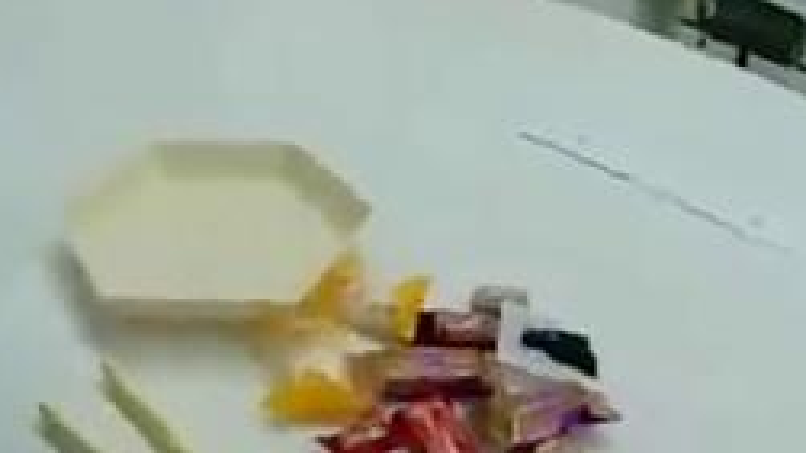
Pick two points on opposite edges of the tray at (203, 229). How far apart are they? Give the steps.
Physical size ≈ 20.7 cm
Opposite edges: (69, 231), (358, 231)
Apparent size = 358 - 69 = 289 px
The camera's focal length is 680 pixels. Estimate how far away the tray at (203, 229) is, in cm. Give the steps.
Distance = focal length × physical size / apparent size = 680 × 20.7 / 289 = 48.7 cm
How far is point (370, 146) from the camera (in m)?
0.62
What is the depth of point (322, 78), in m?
0.75
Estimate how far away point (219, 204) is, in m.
0.52
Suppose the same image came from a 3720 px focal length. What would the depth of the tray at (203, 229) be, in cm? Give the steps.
Distance = focal length × physical size / apparent size = 3720 × 20.7 / 289 = 266.4 cm
